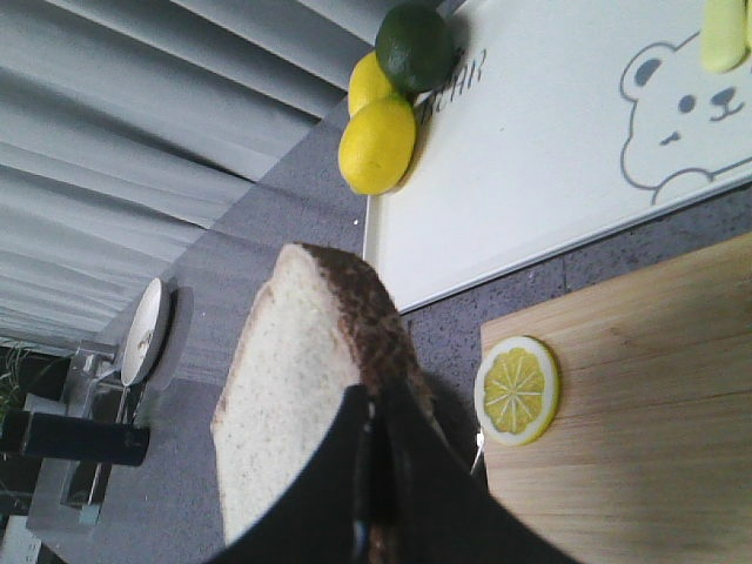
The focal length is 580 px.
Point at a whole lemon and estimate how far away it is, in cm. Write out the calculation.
Location: (377, 143)
Edge pixels: (361, 193), (394, 94)
Span in pixels = √((394 − 361)² + (193 − 94)²) = 104 px
Real span ≈ 8.9 cm
Depth = focal length × real span / span in pixels = 580 × 8.9 / 104 = 49.6 cm
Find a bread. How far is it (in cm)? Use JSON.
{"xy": [322, 331], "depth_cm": 14.8}
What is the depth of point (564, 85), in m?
0.379
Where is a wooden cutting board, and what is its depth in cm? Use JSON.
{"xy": [638, 475], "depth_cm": 24.8}
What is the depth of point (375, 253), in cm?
51.5
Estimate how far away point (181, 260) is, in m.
1.199
